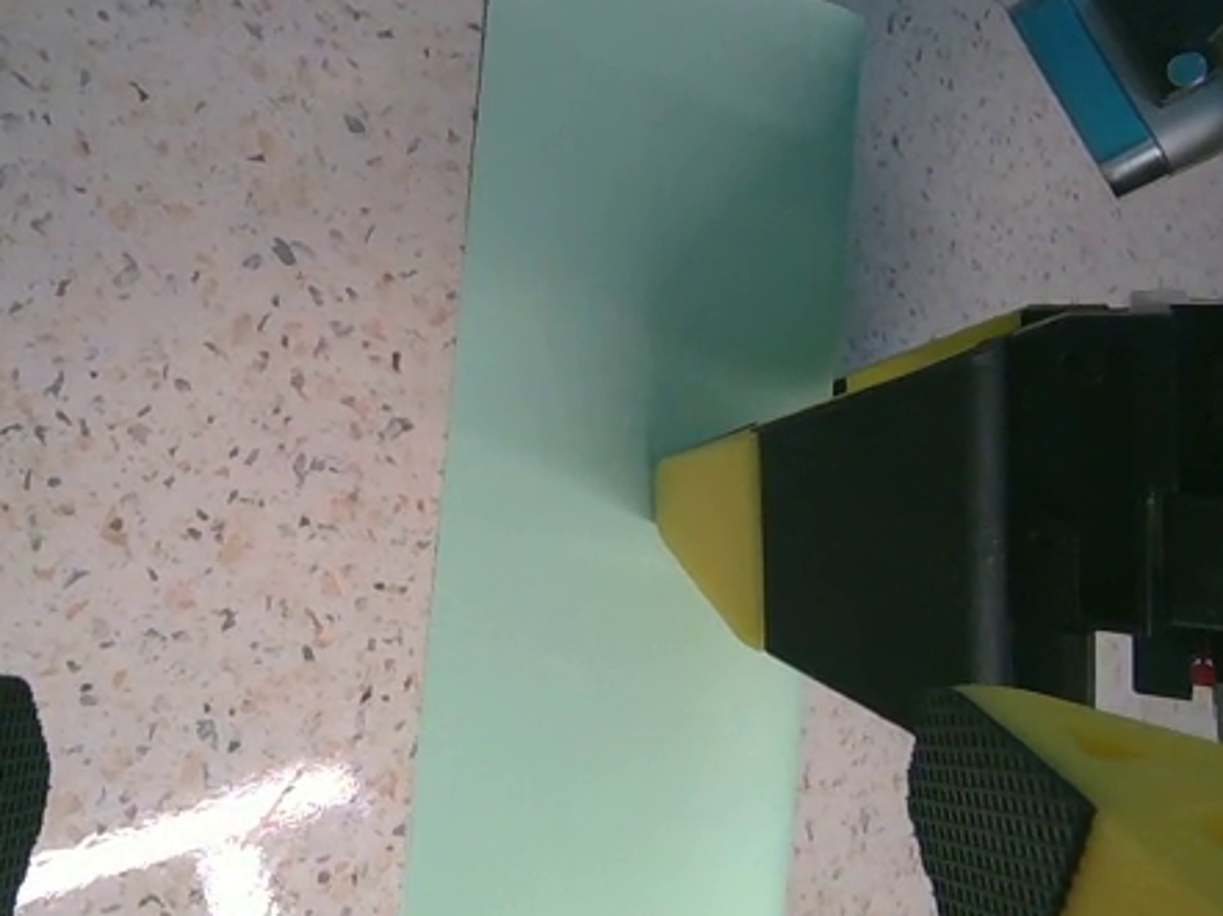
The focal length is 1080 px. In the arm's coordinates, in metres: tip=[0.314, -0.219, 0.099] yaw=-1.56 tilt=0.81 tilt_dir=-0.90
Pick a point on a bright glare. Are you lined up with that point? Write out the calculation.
Bright glare: pixel (231, 823)
Spot straight below the gripper: (99, 556)
Error right in the picture ≈ 0.022 m
Error up in the picture ≈ -0.047 m
Picture right, in the arm's axes = (cos(yaw), sin(yaw)) = (cos(-1.56), sin(-1.56)) = (0.011, -1.000)
Picture up, in the arm's axes = (-sin(yaw), cos(yaw)) = (1.000, 0.011)
Move = error right × picture right + error up × picture up = 0.022 × (0.011, -1.000) + (-0.047) × (1.000, 0.011) = (-0.047, -0.023) m
Goal = tip + move = (0.314, -0.219) + (-0.047, -0.023) = (0.267, -0.242) m
Distance to move = √((-0.047)² + (-0.023)²) = 0.052 m
Lined up (within 0.02 m)? 0.052 ≥ 0.02, so no
